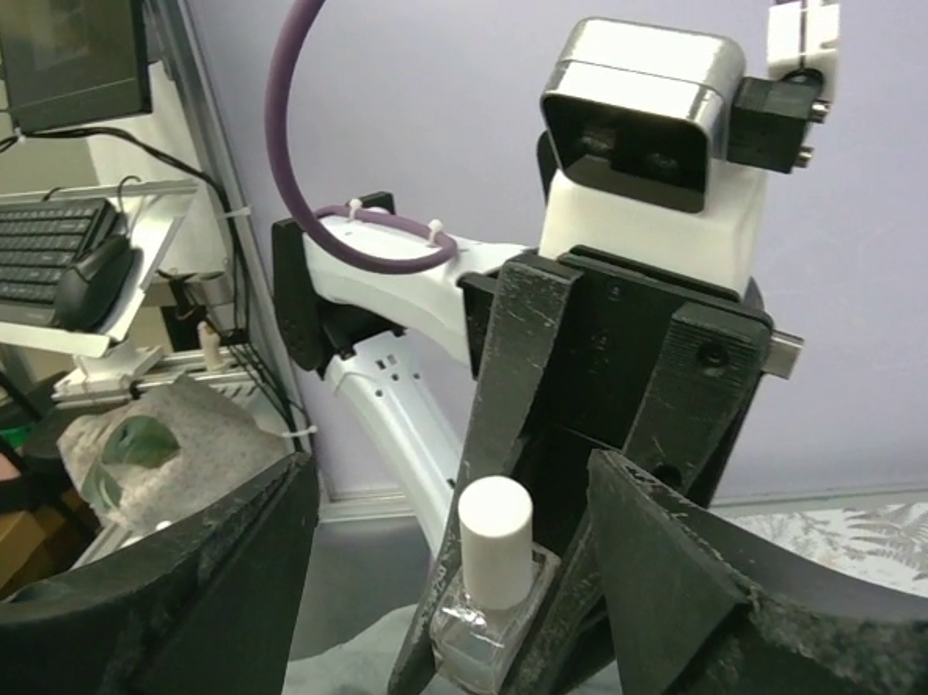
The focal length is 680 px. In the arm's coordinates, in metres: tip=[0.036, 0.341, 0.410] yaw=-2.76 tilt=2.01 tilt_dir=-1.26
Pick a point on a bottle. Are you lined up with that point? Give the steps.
Bottle: at (487, 611)
Spot straight below the gripper: (475, 591)
Error right in the picture ~ 0.002 m
Error up in the picture ~ -0.006 m
Picture right, in the arm's axes = (cos(yaw), sin(yaw)) = (cos(-2.76), sin(-2.76)) = (-0.928, -0.372)
Picture up, in the arm's axes = (-sin(yaw), cos(yaw)) = (0.372, -0.928)
Move = error right * picture right + error up * picture up = 0.002 * (-0.928, -0.372) + (-0.006) * (0.372, -0.928) = (-0.004, 0.005) m
New position = tip + move = (0.036, 0.341) + (-0.004, 0.005) = (0.032, 0.346) m
Distance to move = sqrt((-0.004)**2 + 0.005**2) = 0.006 m
Lined up (within 0.02 m)? 0.006 < 0.02, so yes
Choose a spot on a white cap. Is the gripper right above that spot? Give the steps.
White cap: at (490, 505)
Spot straight below the gripper: (475, 591)
Error right in the picture ~ 0.008 m
Error up in the picture ~ -0.011 m, ignoring height (the point only appears above the landing spot because of the viewpoint)
Picture right, in the arm's axes = (cos(yaw), sin(yaw)) = (cos(-2.76), sin(-2.76)) = (-0.928, -0.372)
Picture up, in the arm's axes = (-sin(yaw), cos(yaw)) = (0.372, -0.928)
Move = error right * picture right + error up * picture up = 0.008 * (-0.928, -0.372) + (-0.011) * (0.372, -0.928) = (-0.012, 0.007) m
New position = tip + move = (0.036, 0.341) + (-0.012, 0.007) = (0.024, 0.348) m
Distance to move = sqrt((-0.012)**2 + 0.007**2) = 0.014 m
Lined up (within 0.02 m)? 0.014 < 0.02, so yes
